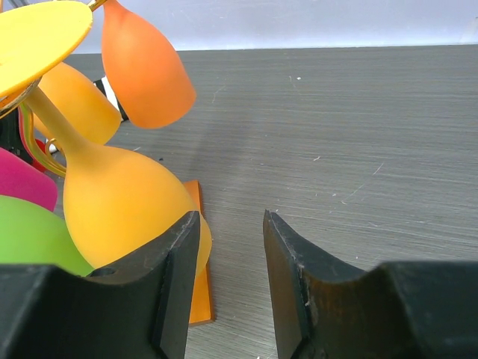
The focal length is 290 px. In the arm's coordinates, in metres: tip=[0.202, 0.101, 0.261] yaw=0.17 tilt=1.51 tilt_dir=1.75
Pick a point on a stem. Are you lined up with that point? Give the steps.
Stem: pixel (72, 142)
Going straight down, the gripper lands at: (277, 320)
Gap right in the image ≈ -0.072 m
Gap up in the image ≈ 0.029 m
Image right, in the arm's axes = (cos(yaw), sin(yaw)) = (cos(0.17), sin(0.17)) = (0.986, 0.169)
Image up, in the arm's axes = (-sin(yaw), cos(yaw)) = (-0.169, 0.986)
Move = gap right × image right + gap up × image up = -0.072 × (0.986, 0.169) + 0.029 × (-0.169, 0.986) = (-0.076, 0.016) m
Target = tip + move = (0.202, 0.101) + (-0.076, 0.016) = (0.126, 0.117) m
Length of the move = √((-0.076)² + 0.016²) = 0.078 m
Lined up (within 0.02 m)? 0.078 ≥ 0.02, so no
